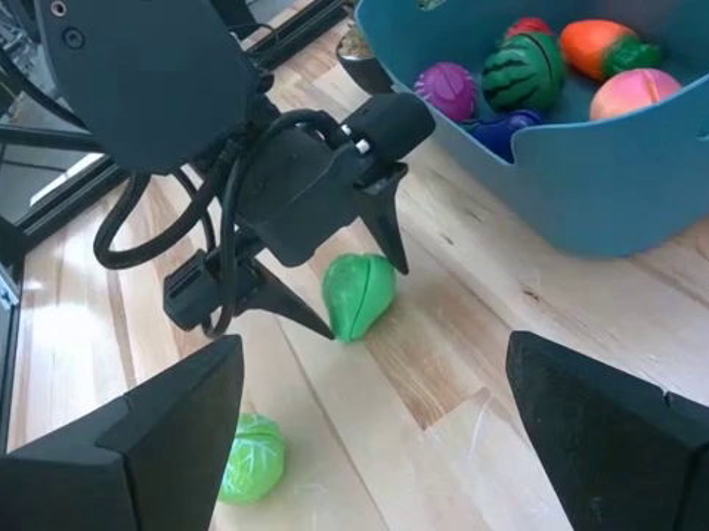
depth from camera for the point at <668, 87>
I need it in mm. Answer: ~290 millimeters.
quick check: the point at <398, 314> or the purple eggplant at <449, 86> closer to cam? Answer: The point at <398, 314>.
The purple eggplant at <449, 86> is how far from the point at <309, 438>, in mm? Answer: ~282 millimeters.
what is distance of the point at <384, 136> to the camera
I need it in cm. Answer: ~26 centimeters.
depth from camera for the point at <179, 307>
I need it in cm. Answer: ~25 centimeters.
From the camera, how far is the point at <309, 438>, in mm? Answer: ~297 millimeters.
